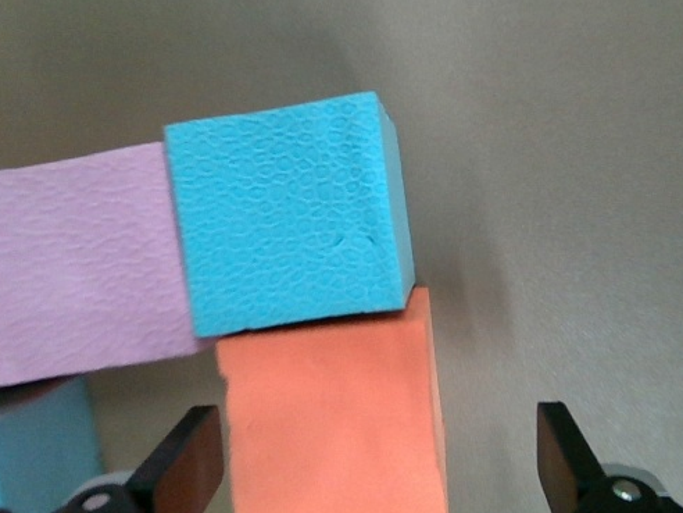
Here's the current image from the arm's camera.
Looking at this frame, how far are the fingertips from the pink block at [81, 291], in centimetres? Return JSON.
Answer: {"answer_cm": 9.1}
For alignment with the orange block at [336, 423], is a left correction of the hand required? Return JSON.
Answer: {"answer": true}
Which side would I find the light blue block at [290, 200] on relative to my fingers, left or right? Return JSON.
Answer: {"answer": "left"}
